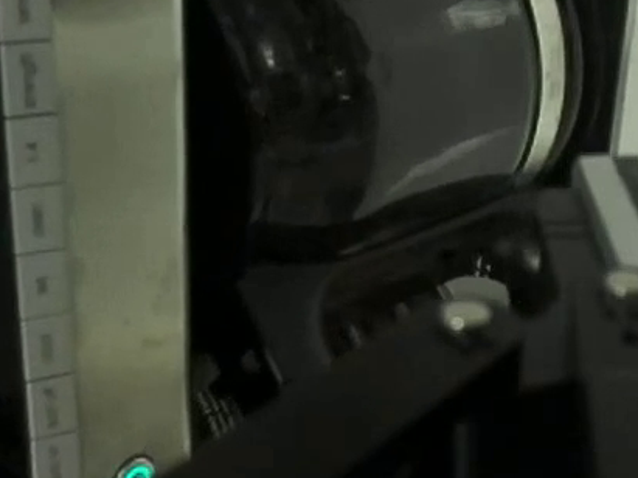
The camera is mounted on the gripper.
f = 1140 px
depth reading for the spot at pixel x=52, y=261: 27 cm
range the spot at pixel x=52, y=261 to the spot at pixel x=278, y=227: 9 cm
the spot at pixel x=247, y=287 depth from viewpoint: 34 cm
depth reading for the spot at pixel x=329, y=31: 34 cm
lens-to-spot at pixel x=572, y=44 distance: 38 cm
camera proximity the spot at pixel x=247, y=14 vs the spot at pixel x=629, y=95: the spot at pixel x=247, y=14
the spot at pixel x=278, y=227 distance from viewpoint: 34 cm
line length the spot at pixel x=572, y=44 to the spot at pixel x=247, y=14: 12 cm
